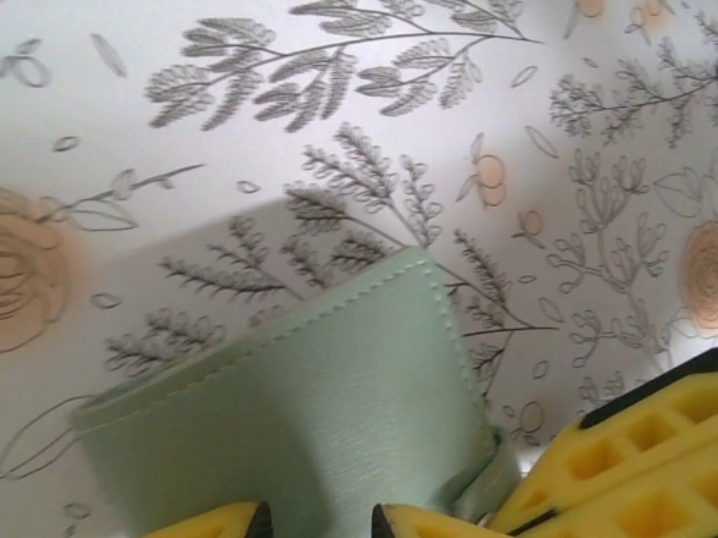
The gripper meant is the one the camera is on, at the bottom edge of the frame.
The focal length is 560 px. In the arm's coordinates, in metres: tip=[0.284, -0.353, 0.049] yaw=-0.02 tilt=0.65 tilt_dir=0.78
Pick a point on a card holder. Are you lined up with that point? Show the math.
Card holder: pixel (309, 410)
Spot straight below the gripper: (304, 514)
Error right in the image ≈ 0.001 m
Error up in the image ≈ 0.019 m
Image right, in the arm's axes = (cos(yaw), sin(yaw)) = (cos(-0.02), sin(-0.02)) = (1.000, -0.020)
Image up, in the arm's axes = (-sin(yaw), cos(yaw)) = (0.020, 1.000)
Move = error right × image right + error up × image up = 0.001 × (1.000, -0.020) + 0.019 × (0.020, 1.000) = (0.001, 0.019) m
Target = tip + move = (0.284, -0.353) + (0.001, 0.019) = (0.285, -0.334) m
Length of the move = √(0.001² + 0.019²) = 0.019 m
Lined up (within 0.02 m)? 0.019 < 0.02, so yes
